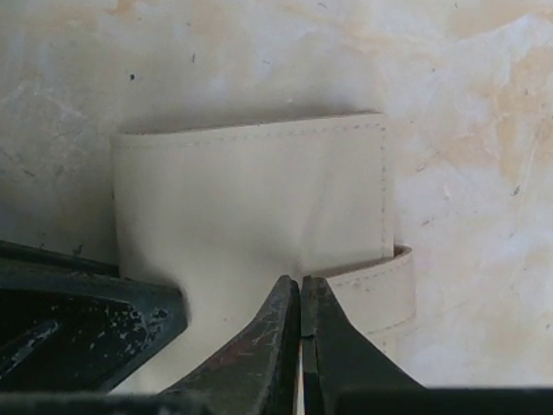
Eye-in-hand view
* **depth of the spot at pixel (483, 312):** 19.3 centimeters
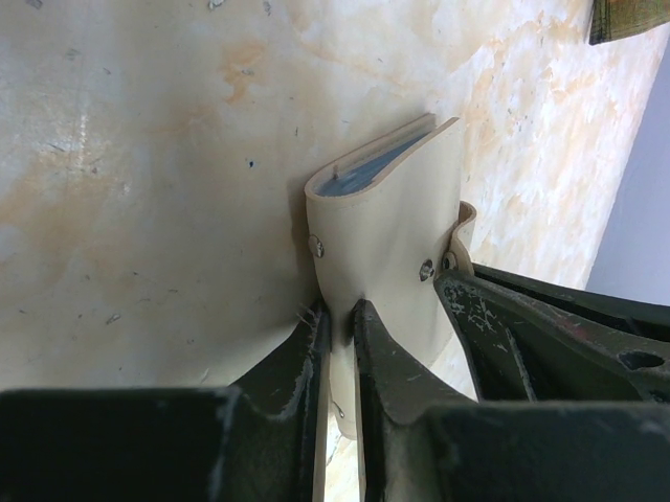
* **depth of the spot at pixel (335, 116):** 13.1 centimeters
